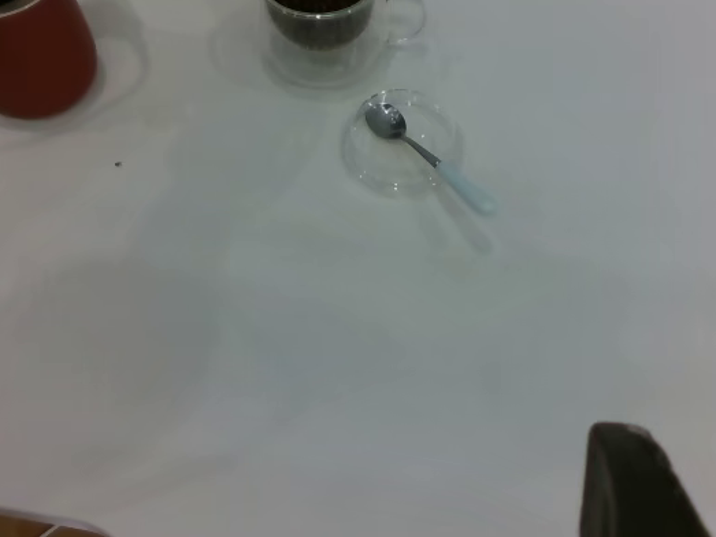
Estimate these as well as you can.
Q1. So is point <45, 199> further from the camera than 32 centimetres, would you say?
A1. yes

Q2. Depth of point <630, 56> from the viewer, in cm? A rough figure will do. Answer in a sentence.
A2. From the viewpoint of this photo, point <630, 56> is 63 centimetres away.

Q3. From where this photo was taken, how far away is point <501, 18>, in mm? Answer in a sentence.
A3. Point <501, 18> appears at a camera distance of 653 millimetres.

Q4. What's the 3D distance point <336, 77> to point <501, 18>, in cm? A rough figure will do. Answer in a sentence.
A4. Measured point to point, point <336, 77> and point <501, 18> are 14 centimetres apart.

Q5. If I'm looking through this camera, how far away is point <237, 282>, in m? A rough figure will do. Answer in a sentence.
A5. The depth of point <237, 282> is 0.53 metres.

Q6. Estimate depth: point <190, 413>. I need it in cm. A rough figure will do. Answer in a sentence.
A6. In camera coordinates, point <190, 413> has a depth of 49 centimetres.

